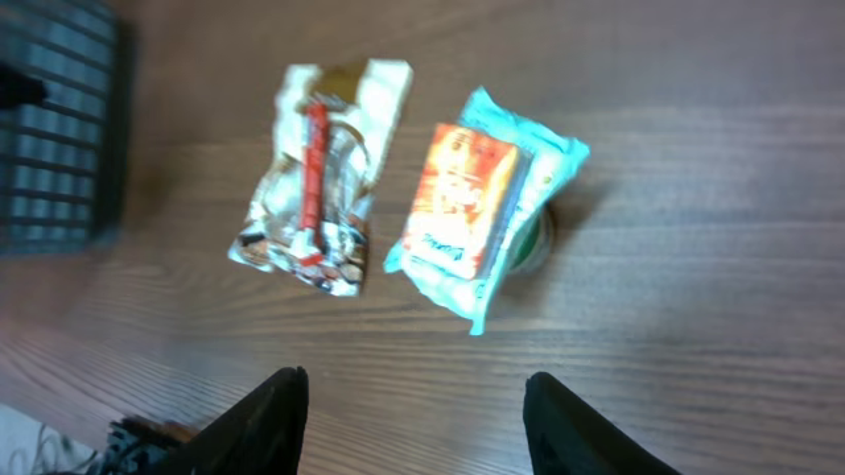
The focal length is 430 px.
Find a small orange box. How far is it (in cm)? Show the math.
Position in the image: (470, 165)
Endpoints: (436, 264), (481, 133)
Apparent span = √((481 - 436)² + (264 - 133)²) = 139 px
Actual span ≈ 7.4 cm
Distance from the camera = focal length × actual span / apparent span = 430 × 7.4 / 139 = 22.9 cm
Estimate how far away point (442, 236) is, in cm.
23.3
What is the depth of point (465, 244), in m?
0.227
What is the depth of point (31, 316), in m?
0.715
